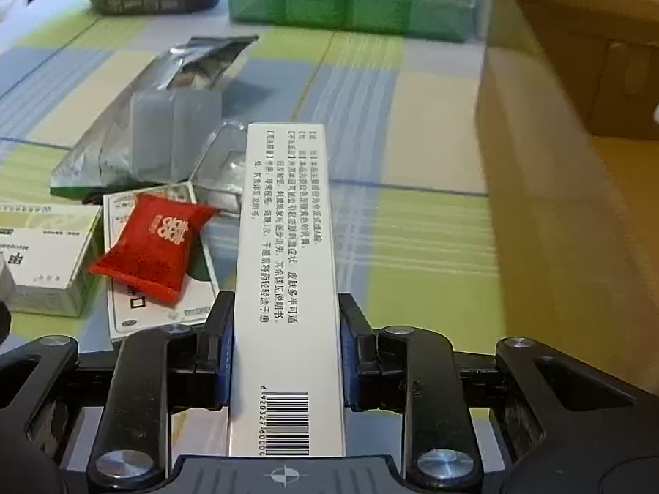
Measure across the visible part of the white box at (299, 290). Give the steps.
Real size ≈ 2.3 cm
Edge pixels: (236, 290), (335, 290)
Size in the image = 335 - 236 = 99 px
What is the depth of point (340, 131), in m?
0.423
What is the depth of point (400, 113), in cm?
44.3
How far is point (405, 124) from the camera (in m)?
0.429
